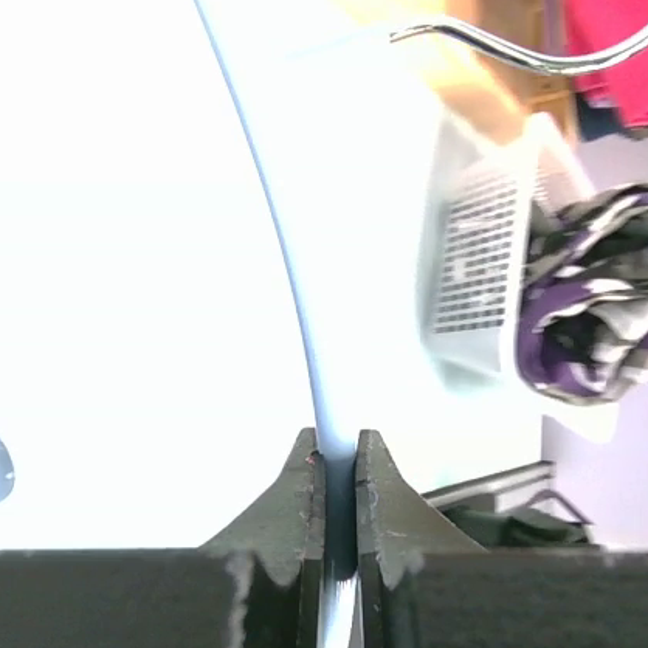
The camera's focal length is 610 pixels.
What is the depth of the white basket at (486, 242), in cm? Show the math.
True span ≈ 25.1 cm
Opposite edges: (454, 363), (551, 119)
Apparent span = √((551 − 454)² + (363 − 119)²) = 263 px
Depth = focal length × true span ÷ apparent span = 610 × 25.1 ÷ 263 = 58.2 cm
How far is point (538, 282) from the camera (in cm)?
54.5
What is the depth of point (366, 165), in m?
0.518
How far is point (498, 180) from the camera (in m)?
0.567
